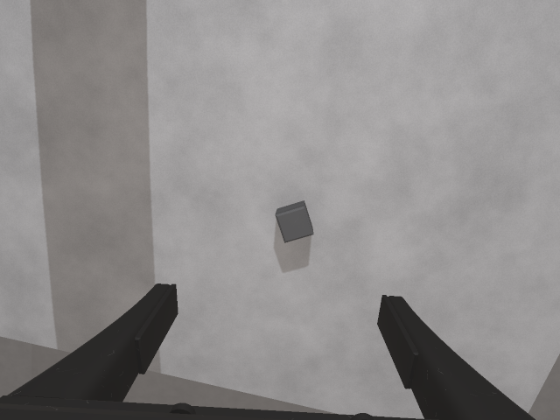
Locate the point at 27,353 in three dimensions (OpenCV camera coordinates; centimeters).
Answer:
(-122.0, 69.1, 141.8)

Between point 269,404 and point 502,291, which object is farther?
point 269,404

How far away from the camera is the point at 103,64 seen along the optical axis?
214mm

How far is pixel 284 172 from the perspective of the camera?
0.736 feet

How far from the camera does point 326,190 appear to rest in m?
0.23

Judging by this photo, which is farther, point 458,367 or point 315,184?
point 315,184

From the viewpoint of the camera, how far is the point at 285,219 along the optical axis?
0.688 feet

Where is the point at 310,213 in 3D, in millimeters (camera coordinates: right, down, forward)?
(24, 3, 231)

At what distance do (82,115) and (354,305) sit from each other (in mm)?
263

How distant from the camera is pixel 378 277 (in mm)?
239

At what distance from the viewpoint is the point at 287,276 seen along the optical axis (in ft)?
0.80

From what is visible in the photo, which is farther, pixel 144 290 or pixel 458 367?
pixel 144 290

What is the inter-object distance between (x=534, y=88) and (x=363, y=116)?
115 mm

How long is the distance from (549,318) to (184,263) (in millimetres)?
303

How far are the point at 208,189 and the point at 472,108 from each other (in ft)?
0.66

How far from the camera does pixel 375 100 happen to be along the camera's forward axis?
0.683 feet

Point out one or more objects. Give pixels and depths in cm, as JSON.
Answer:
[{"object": "block", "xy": [294, 221], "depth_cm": 21.0}]

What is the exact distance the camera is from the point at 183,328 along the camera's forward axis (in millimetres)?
263
